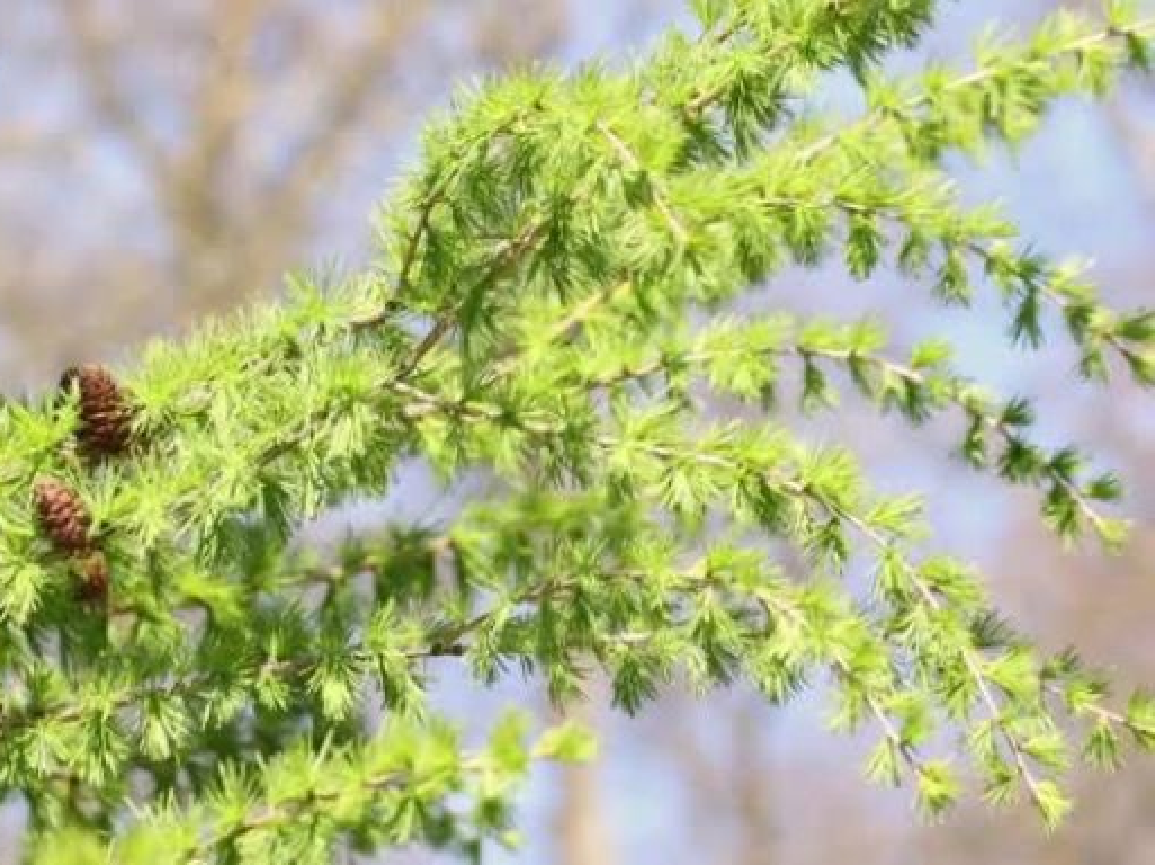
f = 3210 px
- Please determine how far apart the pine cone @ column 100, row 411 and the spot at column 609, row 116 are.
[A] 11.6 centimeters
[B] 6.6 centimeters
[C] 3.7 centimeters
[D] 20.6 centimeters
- D
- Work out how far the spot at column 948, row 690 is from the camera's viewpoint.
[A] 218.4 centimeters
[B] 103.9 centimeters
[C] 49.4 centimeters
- B
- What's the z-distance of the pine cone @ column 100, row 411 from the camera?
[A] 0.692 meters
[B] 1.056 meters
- B
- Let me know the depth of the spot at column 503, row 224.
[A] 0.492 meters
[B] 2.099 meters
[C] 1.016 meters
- C
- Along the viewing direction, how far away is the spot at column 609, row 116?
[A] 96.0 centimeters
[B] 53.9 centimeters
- A
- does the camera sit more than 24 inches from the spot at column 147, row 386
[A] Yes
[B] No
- A
